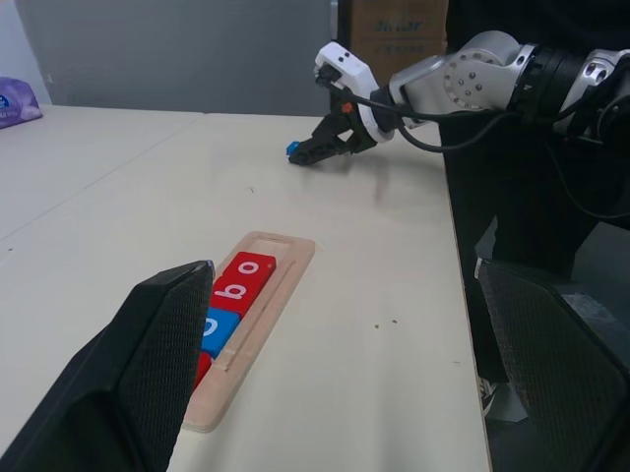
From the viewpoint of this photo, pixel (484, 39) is 13.0 inches away.
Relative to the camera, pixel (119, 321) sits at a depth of 2.6 inches.
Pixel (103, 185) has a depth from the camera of 16.8 inches.
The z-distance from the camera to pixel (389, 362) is 8.7 inches.
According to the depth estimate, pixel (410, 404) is 7.8 inches from the camera.
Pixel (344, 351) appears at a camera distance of 9.0 inches.
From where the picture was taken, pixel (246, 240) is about 12.8 inches away.
